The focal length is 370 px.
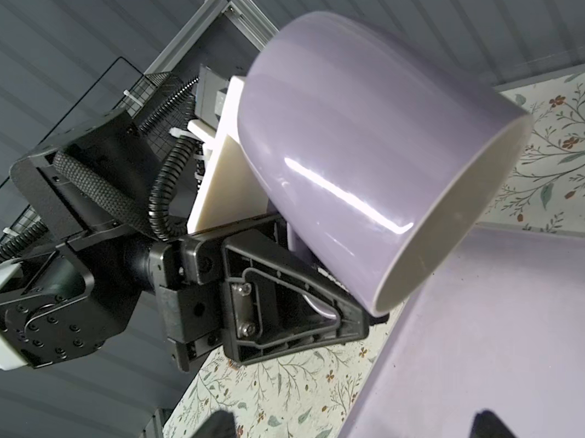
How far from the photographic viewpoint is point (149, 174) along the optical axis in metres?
0.25

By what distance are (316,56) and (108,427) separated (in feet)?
2.85

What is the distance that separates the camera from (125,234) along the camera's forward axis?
0.798 ft

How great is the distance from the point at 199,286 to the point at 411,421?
0.25m

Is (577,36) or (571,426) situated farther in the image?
(577,36)

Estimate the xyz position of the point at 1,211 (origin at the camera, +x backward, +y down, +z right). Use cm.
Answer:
(-69.6, -1.1, -46.8)

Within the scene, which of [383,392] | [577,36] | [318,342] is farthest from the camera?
[577,36]

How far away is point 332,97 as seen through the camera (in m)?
0.12

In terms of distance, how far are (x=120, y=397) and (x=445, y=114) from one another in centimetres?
86.6

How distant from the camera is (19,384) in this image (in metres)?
0.73

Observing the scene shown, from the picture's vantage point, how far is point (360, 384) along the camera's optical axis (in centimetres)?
40.9

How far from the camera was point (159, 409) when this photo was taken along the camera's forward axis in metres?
0.82

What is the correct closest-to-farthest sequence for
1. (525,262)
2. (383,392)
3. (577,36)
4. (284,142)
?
(284,142) → (525,262) → (383,392) → (577,36)

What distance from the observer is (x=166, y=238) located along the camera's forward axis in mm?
227

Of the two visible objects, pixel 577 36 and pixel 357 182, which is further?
pixel 577 36

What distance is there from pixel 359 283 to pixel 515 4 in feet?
1.60

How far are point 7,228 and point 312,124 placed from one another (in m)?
0.73

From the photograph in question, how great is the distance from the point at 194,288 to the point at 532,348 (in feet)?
0.87

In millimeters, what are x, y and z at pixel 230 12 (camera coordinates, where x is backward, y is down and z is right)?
(-804, -405, -121)

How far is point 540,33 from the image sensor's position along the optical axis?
1.425 ft

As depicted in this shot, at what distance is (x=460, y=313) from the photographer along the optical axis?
0.35 m

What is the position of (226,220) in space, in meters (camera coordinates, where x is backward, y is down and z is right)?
(-0.220, 0.001, -0.036)
